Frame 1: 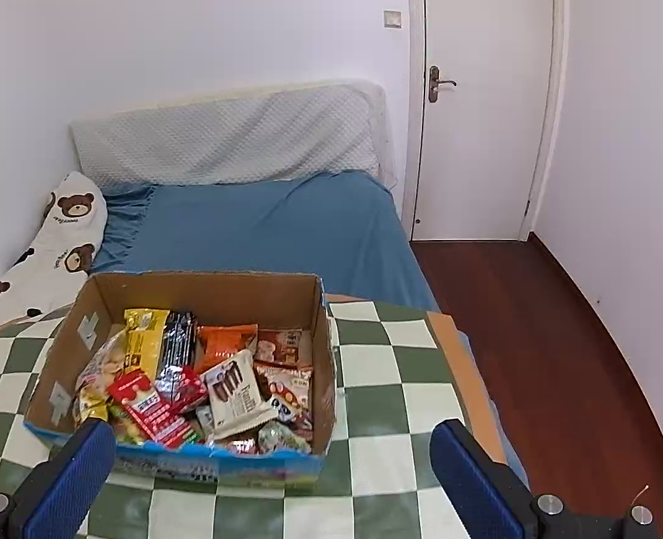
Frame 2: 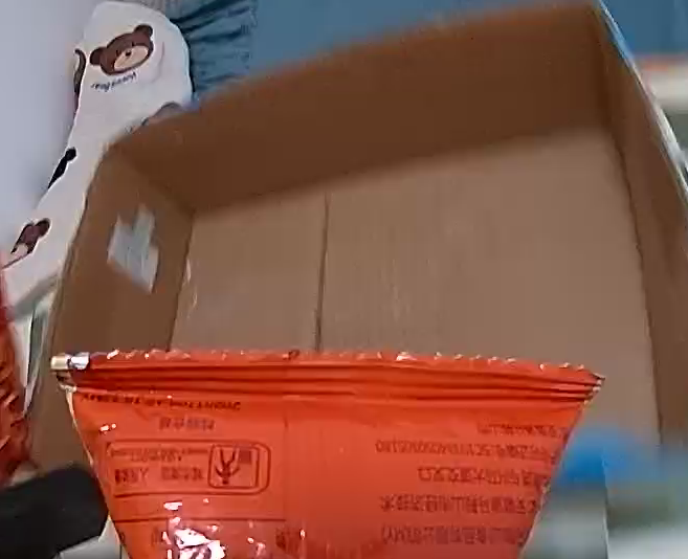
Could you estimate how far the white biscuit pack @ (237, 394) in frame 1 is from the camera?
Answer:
Looks like 0.44 m.
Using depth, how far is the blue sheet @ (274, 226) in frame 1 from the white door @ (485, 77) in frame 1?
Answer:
Estimated: 1.39 m.
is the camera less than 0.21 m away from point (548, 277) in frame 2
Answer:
no
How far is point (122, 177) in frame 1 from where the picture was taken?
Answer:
Roughly 1.76 m.
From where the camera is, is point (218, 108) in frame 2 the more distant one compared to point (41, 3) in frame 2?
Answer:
no
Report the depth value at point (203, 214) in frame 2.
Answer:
About 0.52 m from the camera.
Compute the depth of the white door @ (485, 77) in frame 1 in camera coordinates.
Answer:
It's roughly 1.75 m from the lens.
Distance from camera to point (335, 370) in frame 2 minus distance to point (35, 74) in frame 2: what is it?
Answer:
Looks like -1.42 m.
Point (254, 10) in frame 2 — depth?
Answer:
It's 1.62 m away.
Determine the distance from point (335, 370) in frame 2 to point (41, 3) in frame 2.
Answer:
About 1.88 m apart.
